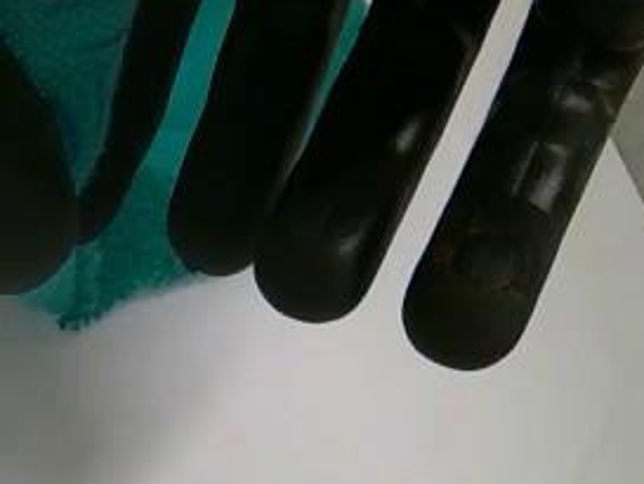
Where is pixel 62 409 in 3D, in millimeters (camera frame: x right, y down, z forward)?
(-64, 41, 221)

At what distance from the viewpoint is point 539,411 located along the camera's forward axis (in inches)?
17.13

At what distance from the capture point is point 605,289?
0.561 metres

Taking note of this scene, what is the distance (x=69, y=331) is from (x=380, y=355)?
0.143 m

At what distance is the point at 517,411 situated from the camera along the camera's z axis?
1.370 feet

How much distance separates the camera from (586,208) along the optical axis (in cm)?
59.1

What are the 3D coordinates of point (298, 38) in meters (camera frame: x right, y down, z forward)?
(-0.004, -0.029, 0.137)

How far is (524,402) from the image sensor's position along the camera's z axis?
0.427m

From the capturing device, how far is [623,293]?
0.584 metres

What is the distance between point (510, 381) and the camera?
0.424m

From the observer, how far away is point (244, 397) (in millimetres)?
276

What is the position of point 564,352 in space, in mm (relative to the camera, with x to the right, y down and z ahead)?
(119, 56, 483)

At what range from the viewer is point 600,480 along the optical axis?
46.5 centimetres
